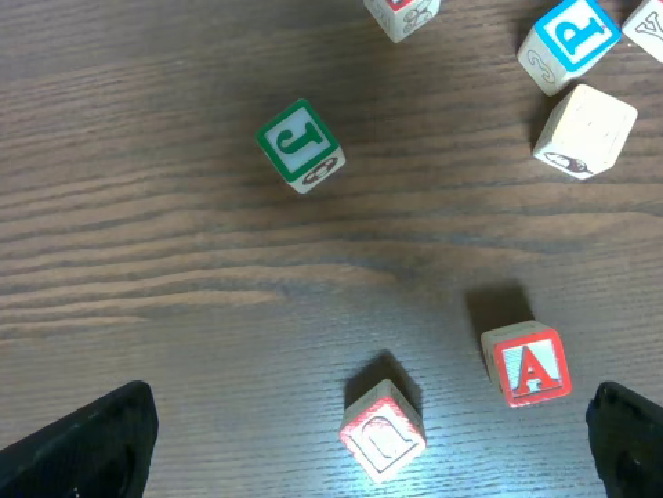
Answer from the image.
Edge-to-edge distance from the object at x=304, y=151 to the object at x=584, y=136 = 93mm
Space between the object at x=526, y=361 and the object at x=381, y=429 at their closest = 37mm
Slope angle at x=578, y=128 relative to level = 2 degrees
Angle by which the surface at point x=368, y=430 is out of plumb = 88 degrees
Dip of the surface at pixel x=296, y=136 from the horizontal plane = 0 degrees
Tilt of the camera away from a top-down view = 8 degrees
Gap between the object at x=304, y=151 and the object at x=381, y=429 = 99mm
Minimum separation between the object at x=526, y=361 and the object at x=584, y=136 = 74mm
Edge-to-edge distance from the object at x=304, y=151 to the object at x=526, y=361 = 107mm
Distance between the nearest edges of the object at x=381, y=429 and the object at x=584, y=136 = 130mm
